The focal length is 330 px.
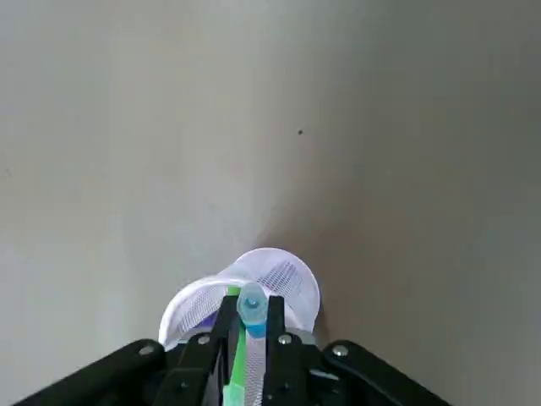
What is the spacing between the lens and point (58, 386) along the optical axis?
0.285 feet

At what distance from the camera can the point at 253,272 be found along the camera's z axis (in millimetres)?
210

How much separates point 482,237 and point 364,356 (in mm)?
184

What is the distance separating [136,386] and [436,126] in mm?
239

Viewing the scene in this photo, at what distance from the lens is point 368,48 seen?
241 millimetres

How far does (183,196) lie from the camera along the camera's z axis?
0.286 m

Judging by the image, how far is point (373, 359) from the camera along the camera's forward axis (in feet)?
0.323

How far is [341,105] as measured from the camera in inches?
9.80

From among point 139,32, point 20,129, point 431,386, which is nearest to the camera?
point 431,386

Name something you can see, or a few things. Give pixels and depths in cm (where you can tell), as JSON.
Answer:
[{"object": "blue-capped pen", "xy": [252, 303], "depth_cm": 15.3}, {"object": "green pen", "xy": [236, 364]}]

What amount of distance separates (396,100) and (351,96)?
0.033 metres

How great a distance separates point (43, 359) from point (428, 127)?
425mm

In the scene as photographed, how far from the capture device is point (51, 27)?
0.301 meters

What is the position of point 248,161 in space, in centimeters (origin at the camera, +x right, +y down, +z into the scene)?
(-2.0, -3.8, 27.0)

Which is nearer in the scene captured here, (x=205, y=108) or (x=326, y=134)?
(x=326, y=134)

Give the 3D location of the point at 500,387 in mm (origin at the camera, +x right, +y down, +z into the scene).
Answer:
(169, 133, 241)

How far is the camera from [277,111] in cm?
26.1

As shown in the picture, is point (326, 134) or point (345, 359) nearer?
point (345, 359)
